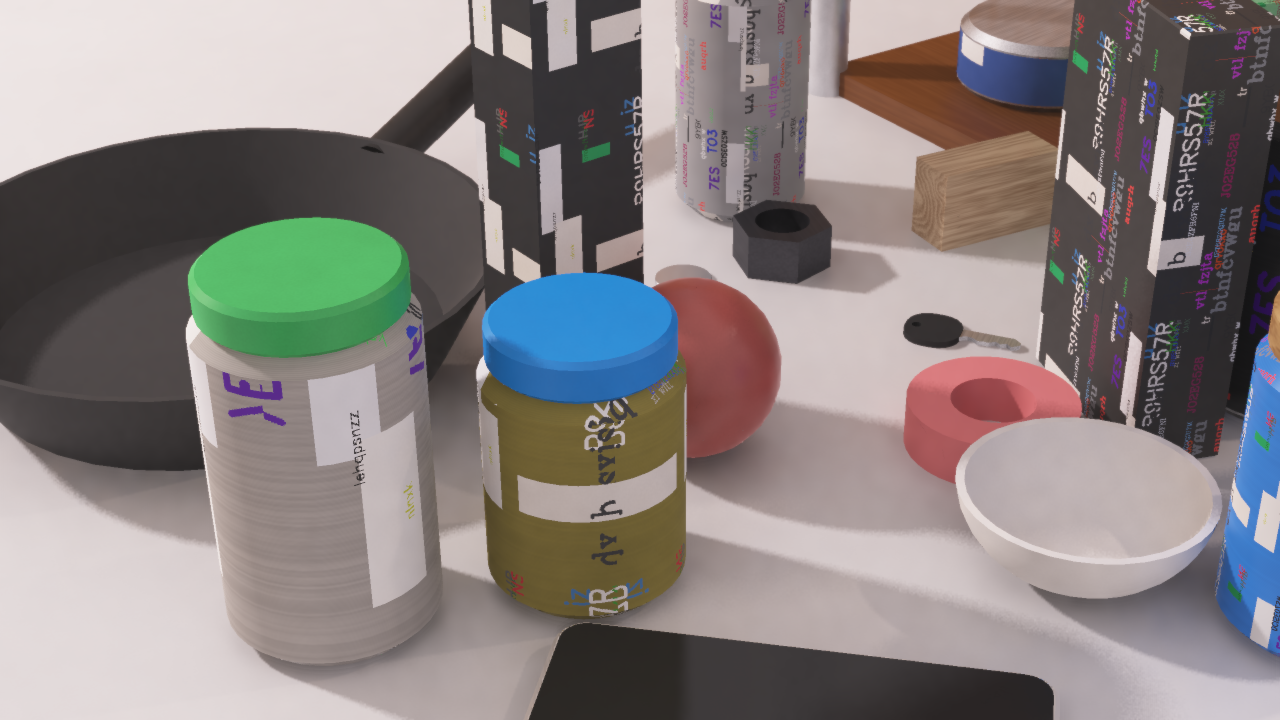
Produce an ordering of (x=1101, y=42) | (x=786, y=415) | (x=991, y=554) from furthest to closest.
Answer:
1. (x=786, y=415)
2. (x=1101, y=42)
3. (x=991, y=554)

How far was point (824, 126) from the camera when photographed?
98.9 centimetres

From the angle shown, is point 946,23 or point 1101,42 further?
point 946,23

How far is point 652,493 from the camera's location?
0.617 metres

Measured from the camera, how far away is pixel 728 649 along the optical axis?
2.008ft

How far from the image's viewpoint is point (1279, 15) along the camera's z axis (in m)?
0.833

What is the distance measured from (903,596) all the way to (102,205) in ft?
1.372

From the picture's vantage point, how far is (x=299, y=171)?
87.7cm

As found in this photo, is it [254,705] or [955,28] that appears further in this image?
[955,28]

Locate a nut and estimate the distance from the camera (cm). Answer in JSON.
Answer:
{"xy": [782, 241], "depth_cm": 83.2}

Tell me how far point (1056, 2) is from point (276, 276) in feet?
1.856

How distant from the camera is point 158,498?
2.306 feet

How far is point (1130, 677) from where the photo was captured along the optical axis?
61.1 cm

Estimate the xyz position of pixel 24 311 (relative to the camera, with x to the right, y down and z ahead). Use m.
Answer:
(-0.261, -0.021, 0.818)

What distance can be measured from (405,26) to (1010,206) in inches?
16.17

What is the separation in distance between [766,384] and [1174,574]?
157 mm

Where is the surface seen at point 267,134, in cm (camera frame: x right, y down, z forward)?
(-17.0, -10.3, 87.9)

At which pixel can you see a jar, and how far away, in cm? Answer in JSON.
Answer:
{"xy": [316, 438], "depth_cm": 56.9}

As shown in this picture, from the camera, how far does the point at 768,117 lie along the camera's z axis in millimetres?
863
